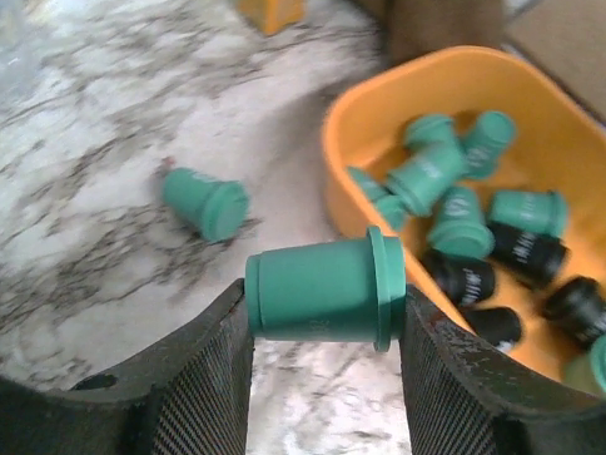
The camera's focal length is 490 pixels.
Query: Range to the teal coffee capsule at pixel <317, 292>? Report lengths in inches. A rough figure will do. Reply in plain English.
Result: The depth is 5 inches.
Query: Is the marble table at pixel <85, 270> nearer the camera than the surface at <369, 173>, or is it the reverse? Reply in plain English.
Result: Looks like the marble table at pixel <85, 270>.
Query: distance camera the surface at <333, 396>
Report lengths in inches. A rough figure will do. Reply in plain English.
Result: About 10 inches.
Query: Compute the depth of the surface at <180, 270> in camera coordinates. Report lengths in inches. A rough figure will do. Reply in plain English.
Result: That's 11 inches.
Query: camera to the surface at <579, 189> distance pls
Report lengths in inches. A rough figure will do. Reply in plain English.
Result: 12 inches from the camera.
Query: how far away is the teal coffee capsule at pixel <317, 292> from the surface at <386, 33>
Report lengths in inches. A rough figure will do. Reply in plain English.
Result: Estimated: 13 inches.
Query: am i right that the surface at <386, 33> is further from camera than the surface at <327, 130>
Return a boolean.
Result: true
